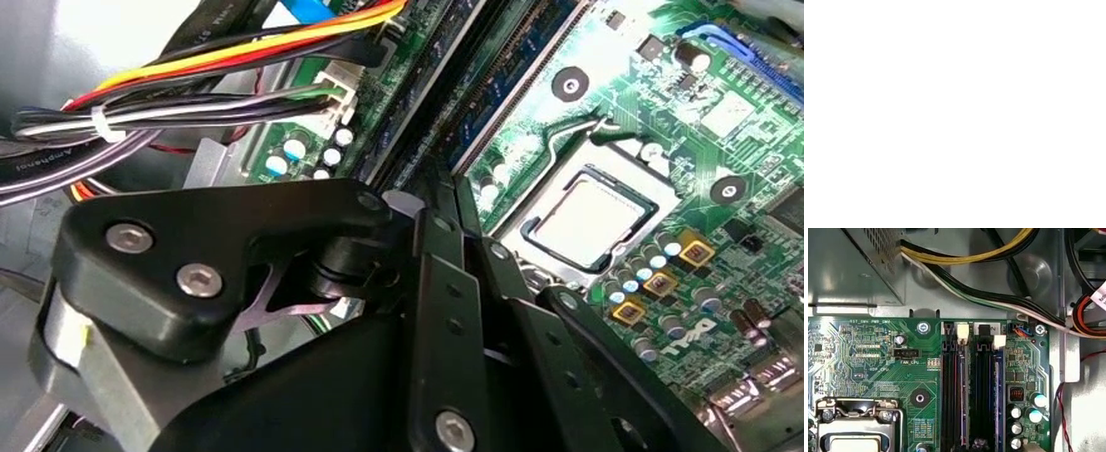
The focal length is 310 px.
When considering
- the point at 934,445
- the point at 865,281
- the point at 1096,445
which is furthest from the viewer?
the point at 1096,445

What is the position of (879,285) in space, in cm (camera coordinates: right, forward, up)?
(-3.6, 14.2, 2.5)

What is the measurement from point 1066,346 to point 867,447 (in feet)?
0.46

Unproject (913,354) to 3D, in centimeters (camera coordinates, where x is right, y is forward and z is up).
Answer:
(-2.6, 18.7, -0.9)

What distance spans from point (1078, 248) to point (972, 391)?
0.12 metres

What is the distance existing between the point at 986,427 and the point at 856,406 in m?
0.08

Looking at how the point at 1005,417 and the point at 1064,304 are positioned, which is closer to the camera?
the point at 1005,417

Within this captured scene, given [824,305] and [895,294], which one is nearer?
[895,294]

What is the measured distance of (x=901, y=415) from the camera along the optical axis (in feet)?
0.60

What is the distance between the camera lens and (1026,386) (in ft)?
0.62

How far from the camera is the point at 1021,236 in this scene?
0.15 m

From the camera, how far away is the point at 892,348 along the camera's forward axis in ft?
0.62

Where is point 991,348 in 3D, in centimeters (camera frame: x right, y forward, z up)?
(2.0, 18.0, -0.5)

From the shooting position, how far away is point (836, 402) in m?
0.18

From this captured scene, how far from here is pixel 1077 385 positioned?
208 mm

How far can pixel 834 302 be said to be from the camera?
190 millimetres

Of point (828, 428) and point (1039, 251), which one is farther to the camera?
point (1039, 251)

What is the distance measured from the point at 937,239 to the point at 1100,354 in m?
0.13

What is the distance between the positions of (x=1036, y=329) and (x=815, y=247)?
0.455 ft

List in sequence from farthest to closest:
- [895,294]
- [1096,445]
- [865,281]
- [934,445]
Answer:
[1096,445]
[934,445]
[895,294]
[865,281]

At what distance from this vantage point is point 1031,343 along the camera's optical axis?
0.19m

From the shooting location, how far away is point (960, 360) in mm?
185

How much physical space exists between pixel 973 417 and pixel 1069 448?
6.2 cm
